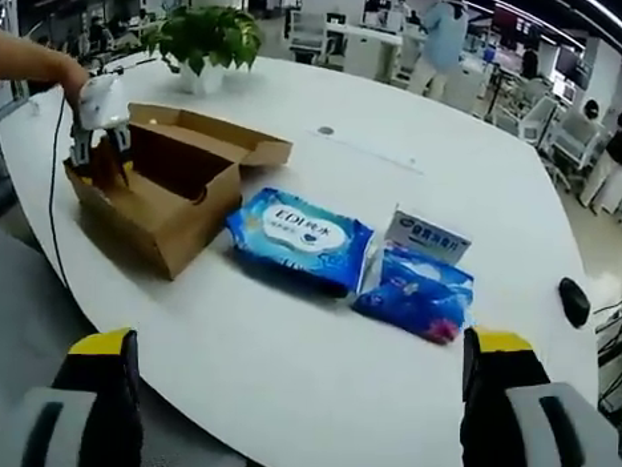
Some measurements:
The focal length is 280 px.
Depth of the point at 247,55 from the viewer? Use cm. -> The camera is 68.4 centimetres from the point at 247,55.
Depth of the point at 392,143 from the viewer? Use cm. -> The camera is 62.5 centimetres from the point at 392,143.
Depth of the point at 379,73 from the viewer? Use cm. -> The camera is 284.7 centimetres from the point at 379,73.
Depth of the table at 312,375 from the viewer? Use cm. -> The camera is 26.7 centimetres from the table at 312,375.
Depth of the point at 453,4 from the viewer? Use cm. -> The camera is 158.5 centimetres from the point at 453,4.
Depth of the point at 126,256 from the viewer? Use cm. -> The camera is 33.4 centimetres from the point at 126,256.
